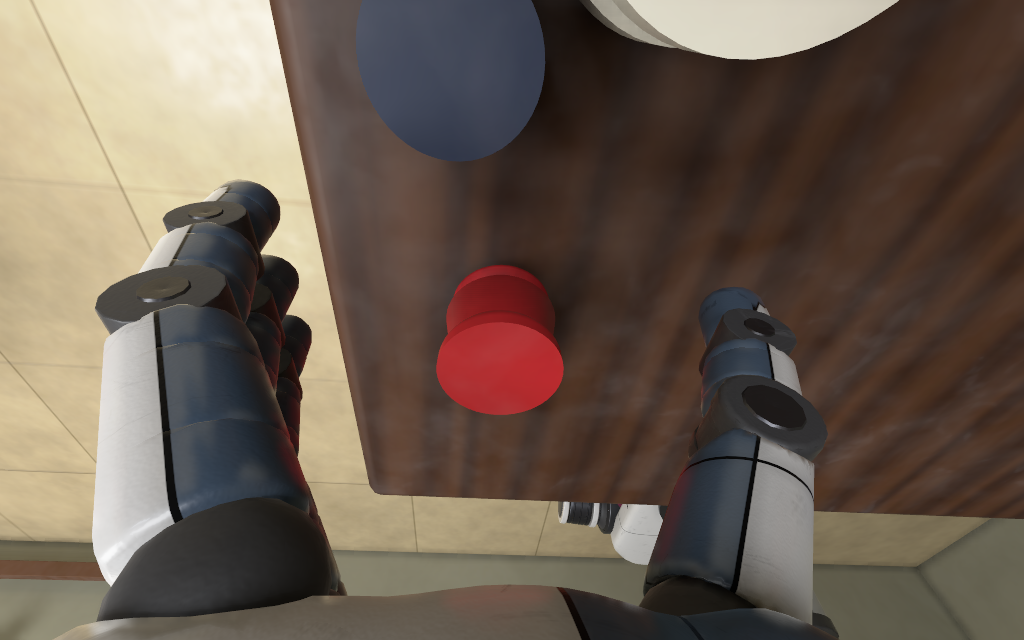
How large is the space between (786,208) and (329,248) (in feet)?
0.773

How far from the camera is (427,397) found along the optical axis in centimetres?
28.4

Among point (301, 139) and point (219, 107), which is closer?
point (301, 139)

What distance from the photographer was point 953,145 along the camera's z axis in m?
0.188

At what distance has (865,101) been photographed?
0.177m

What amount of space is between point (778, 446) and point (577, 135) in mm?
152

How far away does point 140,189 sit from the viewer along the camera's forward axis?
0.952m

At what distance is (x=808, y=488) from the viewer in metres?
0.075

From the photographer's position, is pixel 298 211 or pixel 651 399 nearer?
pixel 651 399

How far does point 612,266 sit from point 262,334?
6.82 inches

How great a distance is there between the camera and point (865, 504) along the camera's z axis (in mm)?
377

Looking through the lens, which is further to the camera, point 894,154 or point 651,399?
point 651,399

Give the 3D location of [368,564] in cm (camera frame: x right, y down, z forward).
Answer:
(-70.1, 119.5, 199.4)

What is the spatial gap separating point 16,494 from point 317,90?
103.98 inches

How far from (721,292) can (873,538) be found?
279.2 cm

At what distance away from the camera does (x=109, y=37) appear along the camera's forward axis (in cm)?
77.9

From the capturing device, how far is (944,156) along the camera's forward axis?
0.626 ft

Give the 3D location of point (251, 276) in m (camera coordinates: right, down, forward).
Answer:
(-0.056, -0.009, 0.087)

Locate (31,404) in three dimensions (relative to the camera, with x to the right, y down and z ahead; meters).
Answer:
(-1.626, 0.286, 1.380)

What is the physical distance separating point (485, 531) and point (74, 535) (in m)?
1.927

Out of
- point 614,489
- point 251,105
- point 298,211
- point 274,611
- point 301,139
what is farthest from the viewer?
point 298,211

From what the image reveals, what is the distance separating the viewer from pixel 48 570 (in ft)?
5.832

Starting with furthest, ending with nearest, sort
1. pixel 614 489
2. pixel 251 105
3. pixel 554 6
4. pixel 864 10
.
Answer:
pixel 251 105 → pixel 614 489 → pixel 554 6 → pixel 864 10
